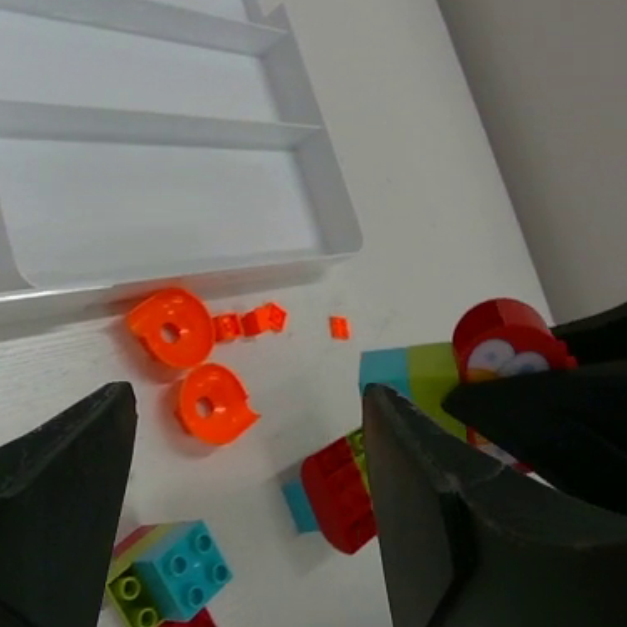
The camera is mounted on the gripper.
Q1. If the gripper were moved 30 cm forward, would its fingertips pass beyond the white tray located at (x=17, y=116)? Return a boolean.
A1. true

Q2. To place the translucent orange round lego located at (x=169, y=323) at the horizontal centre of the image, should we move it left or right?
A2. right

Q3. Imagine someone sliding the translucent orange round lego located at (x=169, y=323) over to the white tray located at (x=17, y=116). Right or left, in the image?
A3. left

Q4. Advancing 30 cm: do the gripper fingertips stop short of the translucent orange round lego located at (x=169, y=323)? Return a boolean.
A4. false

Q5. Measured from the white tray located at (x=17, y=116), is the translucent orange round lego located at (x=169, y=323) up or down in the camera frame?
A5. down

